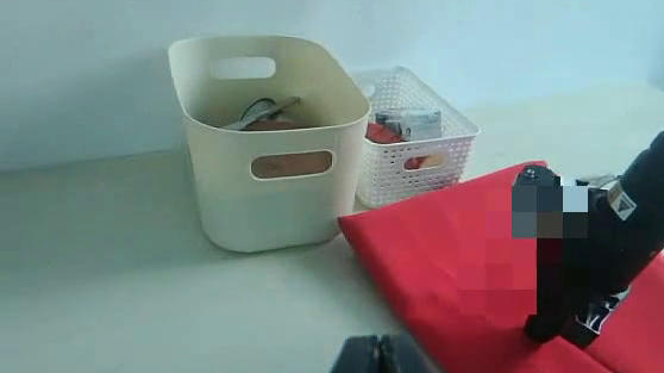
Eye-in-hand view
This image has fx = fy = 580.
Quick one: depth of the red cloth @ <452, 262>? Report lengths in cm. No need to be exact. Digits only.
60
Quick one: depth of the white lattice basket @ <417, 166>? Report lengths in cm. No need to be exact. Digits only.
67
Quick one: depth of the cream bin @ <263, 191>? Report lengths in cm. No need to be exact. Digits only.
54
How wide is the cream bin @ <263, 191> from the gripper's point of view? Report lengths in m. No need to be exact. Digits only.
0.17
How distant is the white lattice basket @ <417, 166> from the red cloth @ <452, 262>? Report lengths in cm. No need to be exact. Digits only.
13
